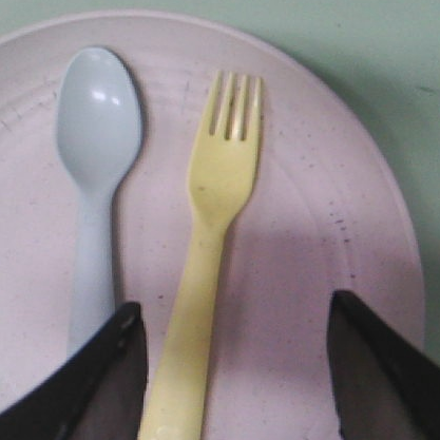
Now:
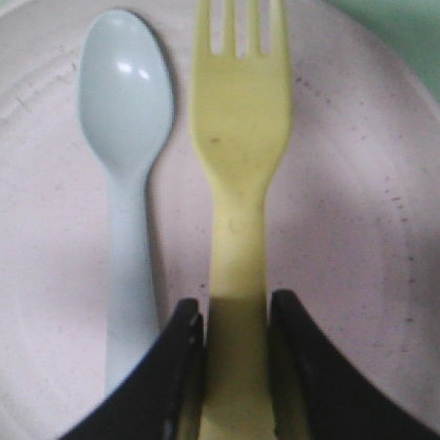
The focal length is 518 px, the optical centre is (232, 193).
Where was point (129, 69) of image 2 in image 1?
[104, 99]
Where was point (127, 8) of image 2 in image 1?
[105, 47]
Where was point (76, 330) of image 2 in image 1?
[40, 337]
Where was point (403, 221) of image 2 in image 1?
[345, 241]
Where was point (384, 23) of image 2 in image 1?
[332, 69]
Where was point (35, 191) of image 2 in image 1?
[11, 205]
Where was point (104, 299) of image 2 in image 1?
[69, 307]
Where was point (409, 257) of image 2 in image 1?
[351, 276]
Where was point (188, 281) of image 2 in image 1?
[147, 292]
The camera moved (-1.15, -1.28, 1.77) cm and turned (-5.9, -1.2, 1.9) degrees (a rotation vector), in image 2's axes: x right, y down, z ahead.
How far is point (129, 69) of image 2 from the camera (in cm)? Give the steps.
Match in image 1: (104, 99)
Lens distortion: small
Corrected for the turn = (104, 99) rotated by (5.9, 1.2, -1.9) degrees = (109, 48)
Shift in y = 48 - 69 = -21 px
Pixels from centre = 48 - 193 = -145 px
Depth = (focal length * move down - pixels from centre * move ahead) / shift = (518 * (-1.28) - (-145) * 1.77) / (-21) = (-663.04 - (-256.65)) / (-21) = -406.39 / (-21) = 19.4 cm
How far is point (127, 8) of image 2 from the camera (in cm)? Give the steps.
Match in image 1: (105, 47)
Lens distortion: small
Corrected for the turn = (105, 47) rotated by (5.9, 1.2, -1.9) degrees = (106, -7)
Shift in x = 106 - 127 = -21 px
Pixels from centre = 106 - 232 = -126 px
Depth = (focal length * move right - pixels from centre * move ahead) / shift = (518 * (-1.15) - (-126) * 1.77) / (-21) = (-595.7 - (-223.02)) / (-21) = -372.68 / (-21) = 17.7 cm
